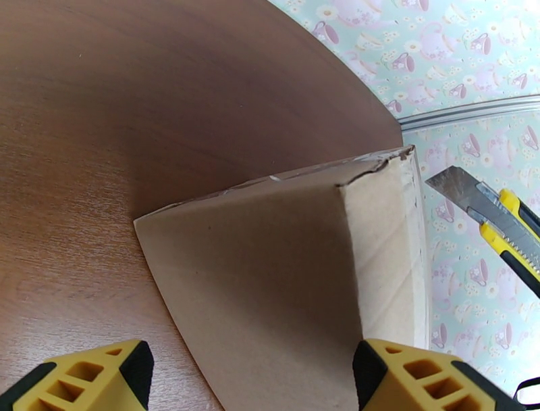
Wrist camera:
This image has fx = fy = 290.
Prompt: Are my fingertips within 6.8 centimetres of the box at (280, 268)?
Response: Yep.

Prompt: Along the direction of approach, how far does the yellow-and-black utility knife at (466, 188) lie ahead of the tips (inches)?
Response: 1.7

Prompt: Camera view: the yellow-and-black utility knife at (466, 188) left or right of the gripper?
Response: right

